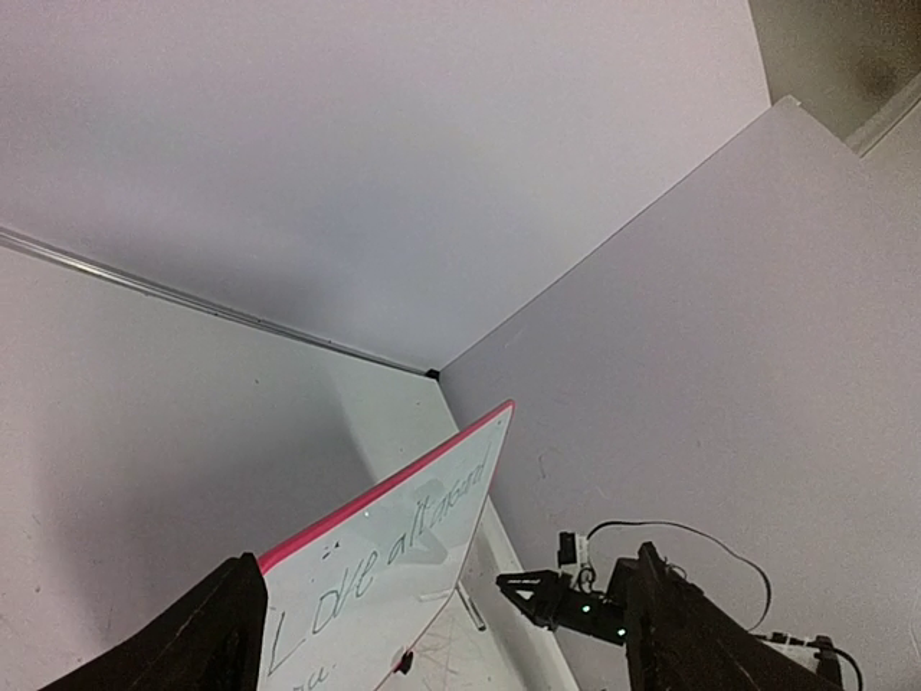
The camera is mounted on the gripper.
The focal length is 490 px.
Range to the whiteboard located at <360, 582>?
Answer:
about 294 millimeters
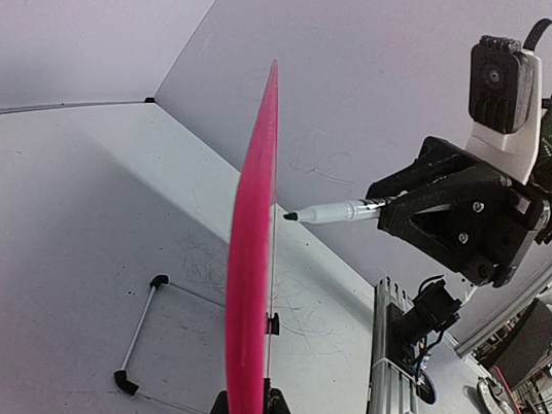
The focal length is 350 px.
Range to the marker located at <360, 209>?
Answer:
about 164 millimeters
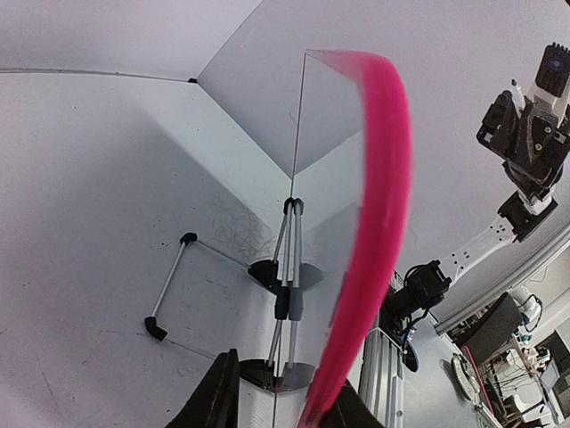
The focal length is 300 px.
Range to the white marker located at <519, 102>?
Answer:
about 174 millimeters
